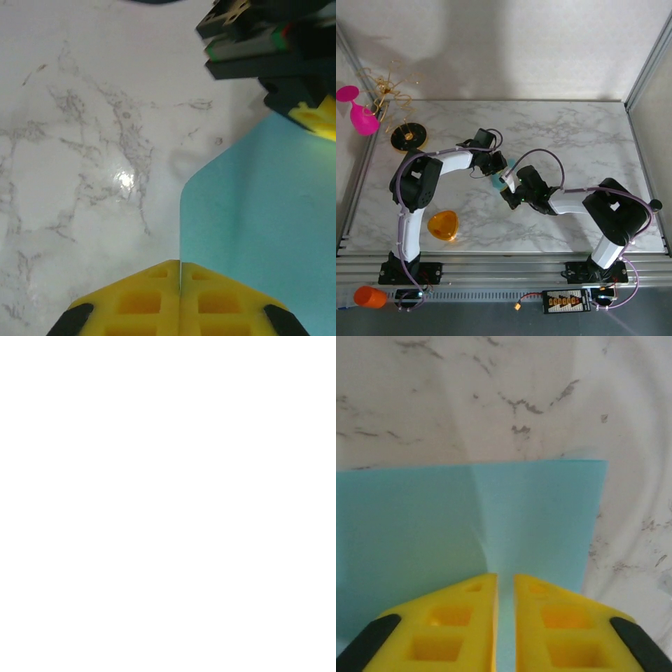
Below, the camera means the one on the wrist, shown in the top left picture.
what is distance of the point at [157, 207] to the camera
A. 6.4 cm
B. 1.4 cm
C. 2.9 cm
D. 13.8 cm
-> D. 13.8 cm
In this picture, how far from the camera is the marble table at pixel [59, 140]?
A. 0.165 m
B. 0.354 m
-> A. 0.165 m
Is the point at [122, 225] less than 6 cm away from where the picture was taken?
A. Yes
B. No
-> B. No
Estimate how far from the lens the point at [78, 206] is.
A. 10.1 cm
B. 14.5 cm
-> B. 14.5 cm
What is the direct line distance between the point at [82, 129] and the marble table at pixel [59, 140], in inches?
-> 0.6 in
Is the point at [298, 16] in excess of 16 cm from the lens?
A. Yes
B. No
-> B. No
